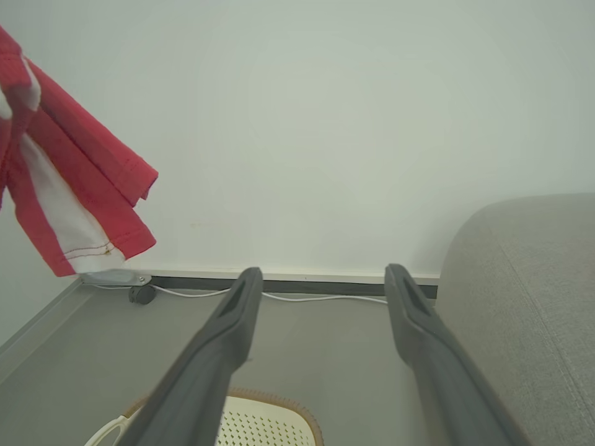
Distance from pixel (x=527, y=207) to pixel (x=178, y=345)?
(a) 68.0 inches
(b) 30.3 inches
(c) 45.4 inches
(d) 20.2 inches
b

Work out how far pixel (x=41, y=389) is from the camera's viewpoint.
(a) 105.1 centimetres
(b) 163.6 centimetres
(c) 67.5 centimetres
c

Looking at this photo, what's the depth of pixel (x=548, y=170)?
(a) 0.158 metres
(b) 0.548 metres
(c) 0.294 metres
b

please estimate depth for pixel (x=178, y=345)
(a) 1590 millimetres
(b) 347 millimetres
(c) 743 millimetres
c

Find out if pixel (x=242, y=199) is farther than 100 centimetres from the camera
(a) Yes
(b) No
b

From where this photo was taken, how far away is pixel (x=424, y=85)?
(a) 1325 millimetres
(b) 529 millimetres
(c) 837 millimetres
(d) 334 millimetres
b

